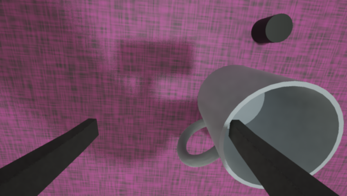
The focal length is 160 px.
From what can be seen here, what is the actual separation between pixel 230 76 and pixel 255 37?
0.06m

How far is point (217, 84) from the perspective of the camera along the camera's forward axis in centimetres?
15.1

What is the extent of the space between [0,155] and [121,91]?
19.4cm

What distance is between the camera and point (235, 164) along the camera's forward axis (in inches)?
5.36

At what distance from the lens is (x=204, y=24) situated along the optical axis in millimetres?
174

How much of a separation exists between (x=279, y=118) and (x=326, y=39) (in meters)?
0.11

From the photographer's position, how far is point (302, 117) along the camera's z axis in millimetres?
139

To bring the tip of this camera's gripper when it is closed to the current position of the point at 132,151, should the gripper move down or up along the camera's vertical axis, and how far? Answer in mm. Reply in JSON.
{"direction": "down", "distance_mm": 53}

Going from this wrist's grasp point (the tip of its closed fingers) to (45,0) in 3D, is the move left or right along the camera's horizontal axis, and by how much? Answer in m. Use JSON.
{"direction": "left", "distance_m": 0.123}

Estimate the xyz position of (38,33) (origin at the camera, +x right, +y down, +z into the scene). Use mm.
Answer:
(-146, -69, 175)

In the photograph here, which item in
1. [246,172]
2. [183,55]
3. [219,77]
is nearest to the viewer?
[246,172]

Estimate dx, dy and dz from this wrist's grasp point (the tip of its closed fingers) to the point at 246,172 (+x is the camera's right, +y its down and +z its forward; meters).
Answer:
(0.067, 0.040, 0.018)

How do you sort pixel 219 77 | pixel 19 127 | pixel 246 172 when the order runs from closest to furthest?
1. pixel 246 172
2. pixel 219 77
3. pixel 19 127

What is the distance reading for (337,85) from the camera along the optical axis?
0.20 meters

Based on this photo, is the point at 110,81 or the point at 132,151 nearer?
the point at 110,81

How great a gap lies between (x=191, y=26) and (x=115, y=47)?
0.09 meters

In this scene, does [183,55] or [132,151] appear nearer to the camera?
[183,55]

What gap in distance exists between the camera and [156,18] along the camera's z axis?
0.17 meters

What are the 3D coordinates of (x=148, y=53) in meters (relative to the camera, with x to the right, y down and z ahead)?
(-0.028, -0.051, 0.182)

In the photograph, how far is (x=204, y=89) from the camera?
17.5 cm

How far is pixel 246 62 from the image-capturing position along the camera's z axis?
7.36 inches

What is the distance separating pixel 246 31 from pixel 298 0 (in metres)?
0.06

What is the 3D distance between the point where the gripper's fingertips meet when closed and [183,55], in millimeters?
100

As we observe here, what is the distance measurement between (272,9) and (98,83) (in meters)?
0.21

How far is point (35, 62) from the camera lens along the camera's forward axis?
0.18 meters

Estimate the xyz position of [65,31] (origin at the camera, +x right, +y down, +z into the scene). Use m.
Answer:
(-0.117, -0.072, 0.174)

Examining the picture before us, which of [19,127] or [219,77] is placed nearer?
[219,77]
